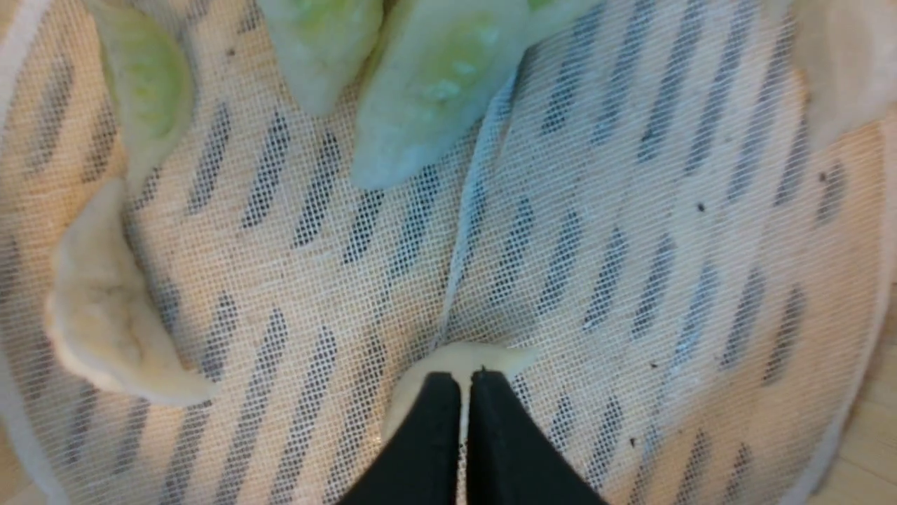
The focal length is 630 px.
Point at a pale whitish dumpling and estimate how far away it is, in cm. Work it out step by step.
Pixel: (113, 346)
Edges: (70, 224), (149, 401)
Apparent size = √((149 − 70)² + (401 − 224)²) = 194 px
Real size ≈ 4.7 cm
Distance from the camera = focal length × real size / apparent size = 630 × 4.7 / 194 = 15.3 cm
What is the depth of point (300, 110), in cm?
16.7
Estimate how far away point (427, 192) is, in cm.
17.3
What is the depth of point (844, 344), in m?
0.187
